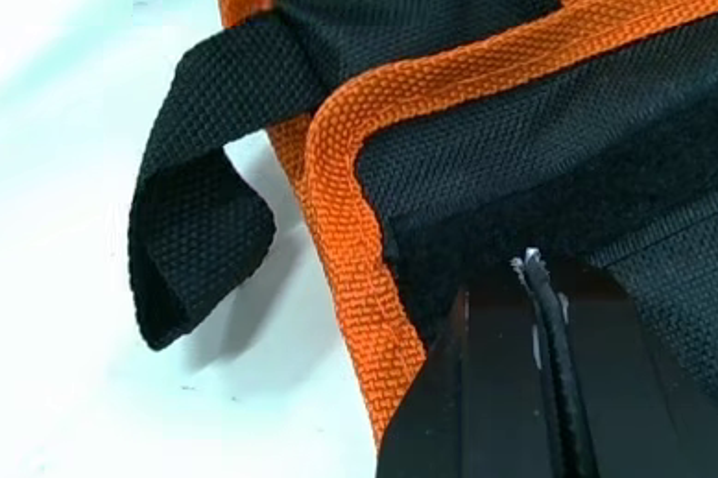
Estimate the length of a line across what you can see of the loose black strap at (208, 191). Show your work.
Actual span ≈ 5.5 cm
Edges: (152, 348), (274, 13)
Span in pixels = sqrt((274 - 152)^2 + (348 - 13)^2) = 357 px
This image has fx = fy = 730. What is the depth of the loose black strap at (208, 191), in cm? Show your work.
Distance from the camera = focal length * actual span / span in pixels = 730 * 5.5 / 357 = 11.2 cm
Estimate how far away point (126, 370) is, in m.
0.126
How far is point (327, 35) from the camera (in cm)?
11.2
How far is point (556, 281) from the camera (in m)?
0.086
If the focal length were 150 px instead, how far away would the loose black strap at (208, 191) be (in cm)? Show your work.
Distance from the camera = focal length * actual span / span in pixels = 150 * 5.5 / 357 = 2.3 cm
